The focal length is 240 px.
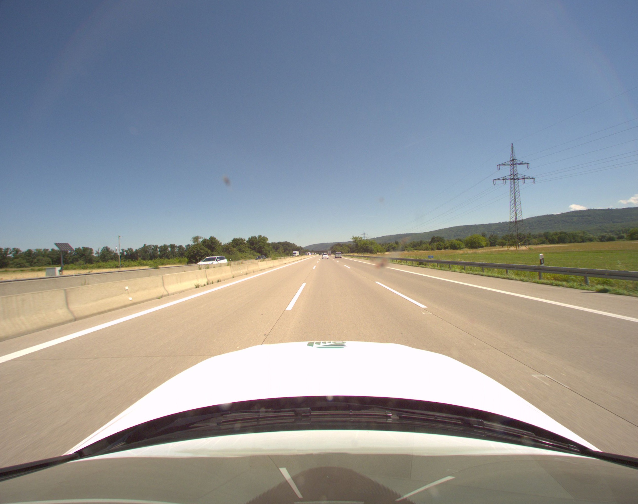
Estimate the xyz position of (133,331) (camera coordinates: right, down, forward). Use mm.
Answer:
(-3990, 1673, 5019)

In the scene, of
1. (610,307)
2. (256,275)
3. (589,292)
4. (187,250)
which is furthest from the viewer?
(187,250)

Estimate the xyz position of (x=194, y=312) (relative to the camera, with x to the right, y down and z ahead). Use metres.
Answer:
(-3.51, 1.66, 6.52)

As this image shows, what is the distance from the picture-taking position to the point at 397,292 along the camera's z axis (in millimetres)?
8843

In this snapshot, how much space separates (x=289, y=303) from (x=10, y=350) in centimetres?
540

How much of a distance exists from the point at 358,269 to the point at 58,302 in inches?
722

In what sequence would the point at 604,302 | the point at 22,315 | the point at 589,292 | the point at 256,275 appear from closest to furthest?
the point at 22,315
the point at 604,302
the point at 589,292
the point at 256,275

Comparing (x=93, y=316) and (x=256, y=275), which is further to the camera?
(x=256, y=275)

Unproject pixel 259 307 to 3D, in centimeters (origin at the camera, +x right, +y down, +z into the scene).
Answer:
(-184, 163, 686)

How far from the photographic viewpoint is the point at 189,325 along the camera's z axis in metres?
5.35

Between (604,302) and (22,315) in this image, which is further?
(604,302)

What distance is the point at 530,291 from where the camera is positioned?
8.64 m

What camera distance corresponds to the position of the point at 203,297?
29.0 ft

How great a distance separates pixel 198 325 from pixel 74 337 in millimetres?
2205

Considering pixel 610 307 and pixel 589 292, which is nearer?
pixel 610 307

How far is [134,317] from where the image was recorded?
241 inches

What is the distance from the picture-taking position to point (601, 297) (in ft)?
23.7

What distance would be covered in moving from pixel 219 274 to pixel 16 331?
977 cm

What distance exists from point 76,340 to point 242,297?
4486 millimetres

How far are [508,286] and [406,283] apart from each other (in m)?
3.97

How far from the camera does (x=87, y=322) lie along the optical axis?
568 centimetres

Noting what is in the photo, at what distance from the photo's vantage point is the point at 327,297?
8232 millimetres

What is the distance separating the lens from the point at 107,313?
6686 millimetres
